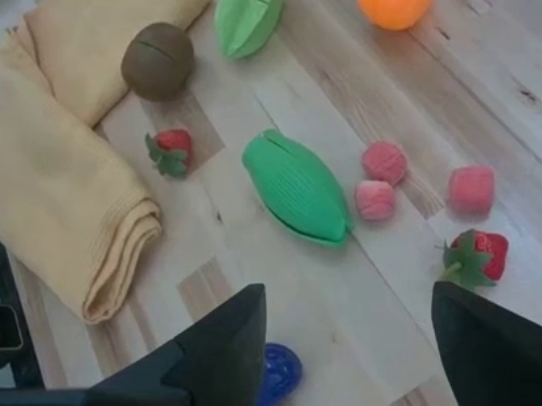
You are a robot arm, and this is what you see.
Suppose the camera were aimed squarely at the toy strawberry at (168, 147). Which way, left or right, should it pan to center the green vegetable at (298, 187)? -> Right
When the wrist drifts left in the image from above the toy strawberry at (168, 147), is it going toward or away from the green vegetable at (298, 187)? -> Away from
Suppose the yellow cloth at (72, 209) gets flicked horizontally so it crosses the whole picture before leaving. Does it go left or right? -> Right
